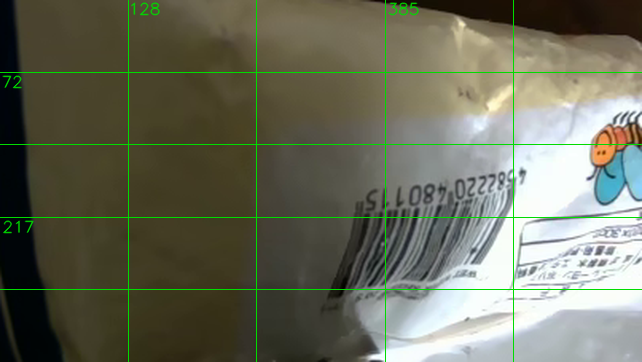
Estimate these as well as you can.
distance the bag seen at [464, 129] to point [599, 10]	0.117 m.
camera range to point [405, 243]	0.082 m.
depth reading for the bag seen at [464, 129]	0.078 m.
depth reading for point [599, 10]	0.162 m.
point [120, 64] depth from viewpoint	0.069 m.
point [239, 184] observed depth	0.075 m.
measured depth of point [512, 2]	0.130 m.
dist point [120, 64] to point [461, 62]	0.050 m.
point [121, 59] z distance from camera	0.069 m.
